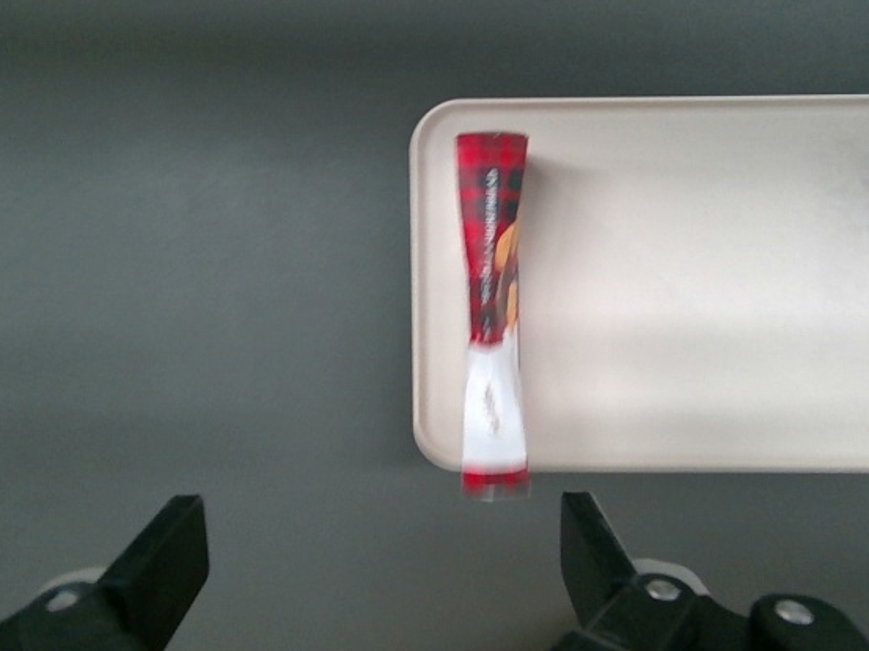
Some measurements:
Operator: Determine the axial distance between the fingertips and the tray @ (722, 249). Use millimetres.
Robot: 278 millimetres or so.
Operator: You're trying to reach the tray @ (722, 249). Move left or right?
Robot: Confirmed: right.
